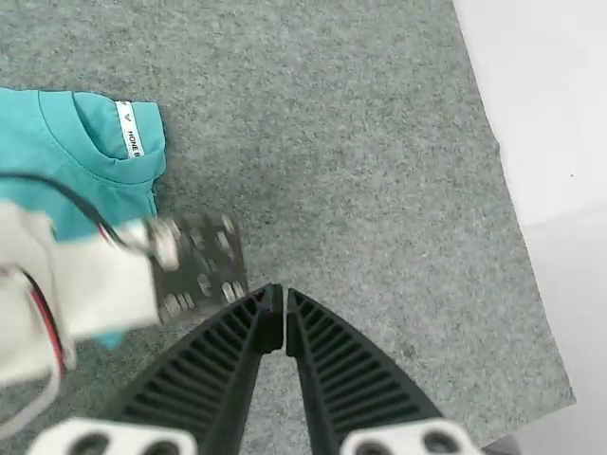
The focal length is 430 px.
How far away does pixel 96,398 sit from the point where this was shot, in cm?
27.6cm
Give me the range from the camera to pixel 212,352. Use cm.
9.9cm
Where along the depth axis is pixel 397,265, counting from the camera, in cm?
40.7cm
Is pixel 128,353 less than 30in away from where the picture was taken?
Yep
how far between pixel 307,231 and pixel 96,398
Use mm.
197mm
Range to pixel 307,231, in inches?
14.7in
